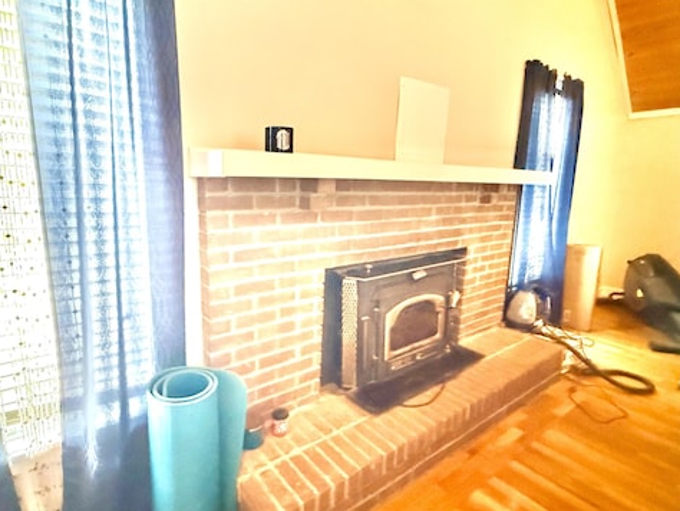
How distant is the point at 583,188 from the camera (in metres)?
3.46

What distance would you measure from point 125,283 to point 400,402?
1243 mm

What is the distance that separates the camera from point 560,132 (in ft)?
9.15

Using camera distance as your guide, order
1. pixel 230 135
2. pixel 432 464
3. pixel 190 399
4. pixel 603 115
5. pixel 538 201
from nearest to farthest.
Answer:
1. pixel 190 399
2. pixel 230 135
3. pixel 432 464
4. pixel 538 201
5. pixel 603 115

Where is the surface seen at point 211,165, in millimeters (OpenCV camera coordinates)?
(-407, -280, 1055)

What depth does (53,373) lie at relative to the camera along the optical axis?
98 centimetres

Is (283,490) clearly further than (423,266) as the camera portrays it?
No

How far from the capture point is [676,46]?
3.04 metres

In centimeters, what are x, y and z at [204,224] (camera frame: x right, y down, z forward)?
(-49, -11, 121)

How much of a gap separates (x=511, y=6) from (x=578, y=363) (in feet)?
7.38

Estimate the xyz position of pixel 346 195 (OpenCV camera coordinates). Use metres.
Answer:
(0.01, -0.26, 1.56)

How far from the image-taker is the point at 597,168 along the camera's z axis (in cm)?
358

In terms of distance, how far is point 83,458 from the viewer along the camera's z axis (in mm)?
1002

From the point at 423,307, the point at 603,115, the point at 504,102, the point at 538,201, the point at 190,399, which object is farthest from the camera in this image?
the point at 603,115

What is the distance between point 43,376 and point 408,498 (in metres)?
1.34

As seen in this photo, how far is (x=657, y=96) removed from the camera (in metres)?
3.44

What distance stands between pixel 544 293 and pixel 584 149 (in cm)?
148

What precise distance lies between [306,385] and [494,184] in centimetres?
168

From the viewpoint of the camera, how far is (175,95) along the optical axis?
1044 millimetres

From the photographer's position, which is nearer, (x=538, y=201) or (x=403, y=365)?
(x=403, y=365)

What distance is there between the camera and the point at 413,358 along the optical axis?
1.90 metres

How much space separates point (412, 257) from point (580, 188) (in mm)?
2388

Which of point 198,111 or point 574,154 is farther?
point 574,154
